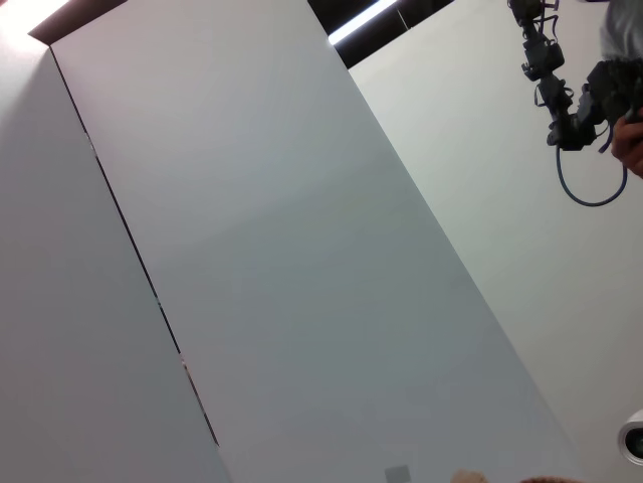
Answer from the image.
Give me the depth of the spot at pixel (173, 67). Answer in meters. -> 1.014 m
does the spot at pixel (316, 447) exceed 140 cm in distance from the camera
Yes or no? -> no
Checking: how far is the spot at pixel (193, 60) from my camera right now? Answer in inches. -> 39.6 in
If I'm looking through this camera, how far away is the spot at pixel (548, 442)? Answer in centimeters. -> 76.6 cm
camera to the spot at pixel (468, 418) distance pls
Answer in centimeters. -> 79.5 cm
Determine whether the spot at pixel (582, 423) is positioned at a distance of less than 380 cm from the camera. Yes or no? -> yes
